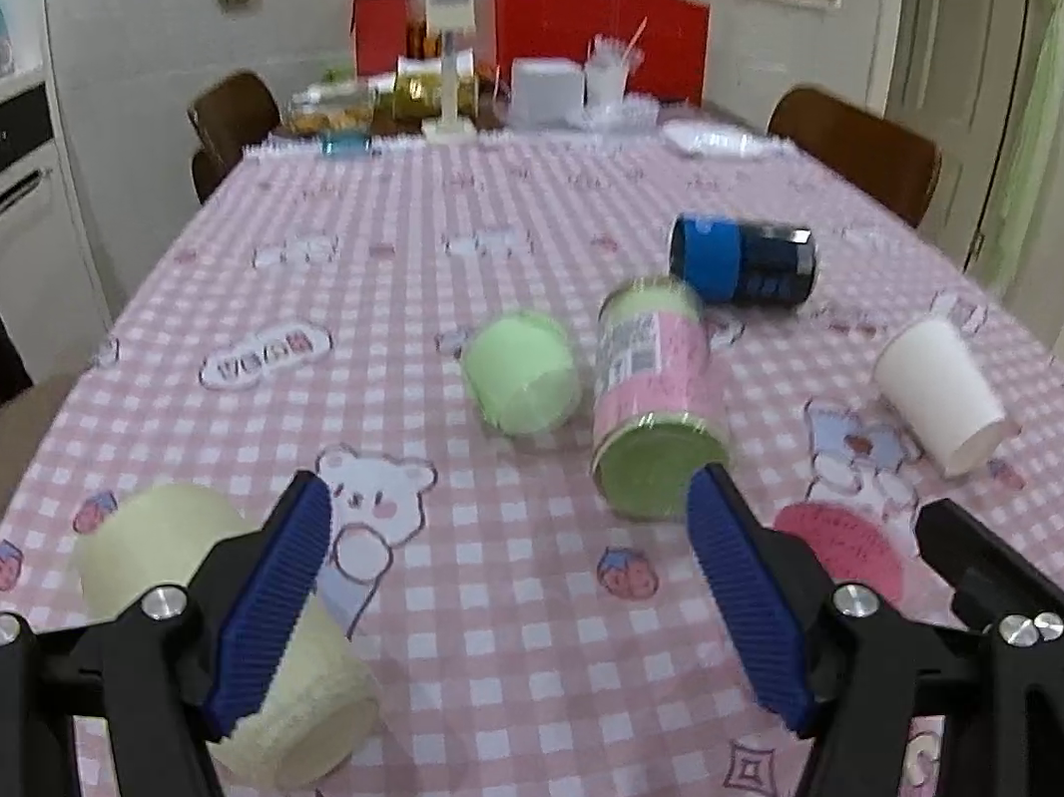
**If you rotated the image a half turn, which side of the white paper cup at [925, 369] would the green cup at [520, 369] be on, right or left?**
Right

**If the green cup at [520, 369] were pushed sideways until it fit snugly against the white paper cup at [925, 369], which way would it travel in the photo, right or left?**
Right

